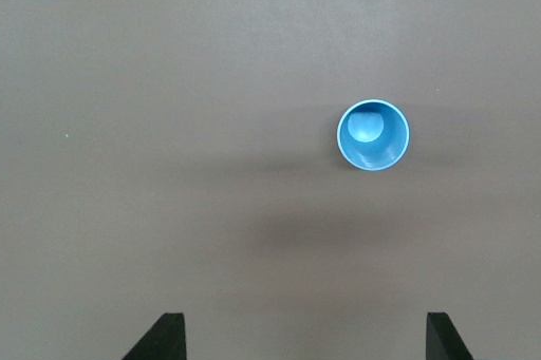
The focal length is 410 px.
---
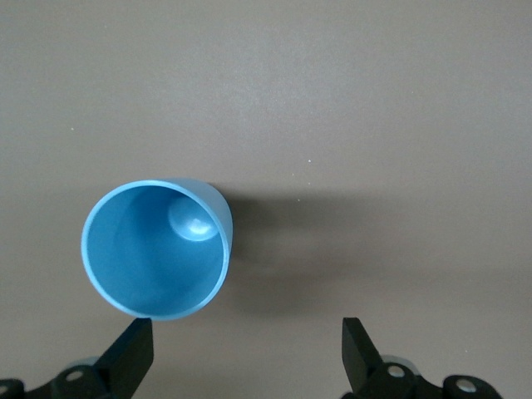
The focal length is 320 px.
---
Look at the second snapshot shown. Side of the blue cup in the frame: left.
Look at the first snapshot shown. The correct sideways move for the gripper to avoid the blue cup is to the left.
